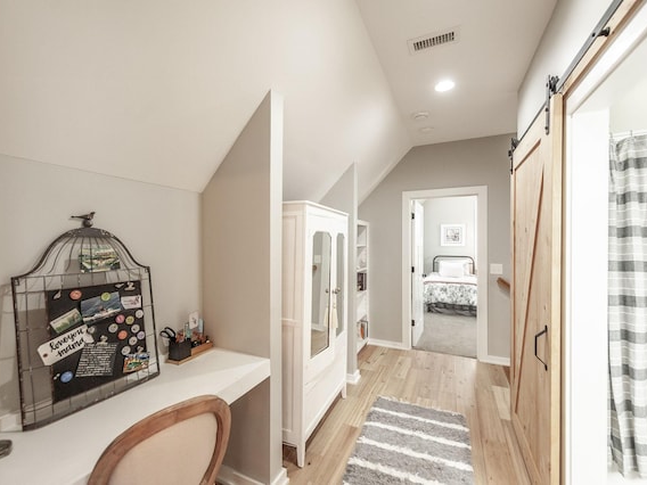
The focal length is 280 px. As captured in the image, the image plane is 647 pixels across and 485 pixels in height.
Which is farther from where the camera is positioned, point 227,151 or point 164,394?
point 227,151

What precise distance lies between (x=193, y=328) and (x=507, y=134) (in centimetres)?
372

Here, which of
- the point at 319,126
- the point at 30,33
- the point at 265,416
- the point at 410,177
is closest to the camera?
the point at 30,33

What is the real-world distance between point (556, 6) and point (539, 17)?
9 cm

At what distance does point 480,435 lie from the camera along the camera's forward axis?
6.76ft

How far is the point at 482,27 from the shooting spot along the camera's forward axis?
171cm

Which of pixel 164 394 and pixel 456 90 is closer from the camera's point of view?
pixel 164 394

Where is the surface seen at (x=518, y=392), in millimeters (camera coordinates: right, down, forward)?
(1380, 1057, 1983)

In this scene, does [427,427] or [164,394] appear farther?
[427,427]

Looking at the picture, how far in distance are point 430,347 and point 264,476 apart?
2825mm

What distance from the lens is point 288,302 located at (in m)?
1.79

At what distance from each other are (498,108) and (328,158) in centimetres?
172

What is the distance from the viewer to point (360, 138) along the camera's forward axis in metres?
2.57

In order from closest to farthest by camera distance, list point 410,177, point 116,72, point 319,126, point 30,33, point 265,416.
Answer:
1. point 30,33
2. point 116,72
3. point 265,416
4. point 319,126
5. point 410,177

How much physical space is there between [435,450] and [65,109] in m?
2.68

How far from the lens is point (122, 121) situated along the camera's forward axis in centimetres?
120

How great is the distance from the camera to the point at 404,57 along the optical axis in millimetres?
1987

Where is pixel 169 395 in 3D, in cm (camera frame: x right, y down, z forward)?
(-67, 66, 122)

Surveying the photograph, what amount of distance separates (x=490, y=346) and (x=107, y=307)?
370 cm

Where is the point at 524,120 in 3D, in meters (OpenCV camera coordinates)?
(1.54, -0.94, 2.15)

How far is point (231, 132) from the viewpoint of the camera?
157 centimetres

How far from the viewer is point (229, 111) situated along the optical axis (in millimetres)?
1474

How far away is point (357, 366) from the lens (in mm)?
3045
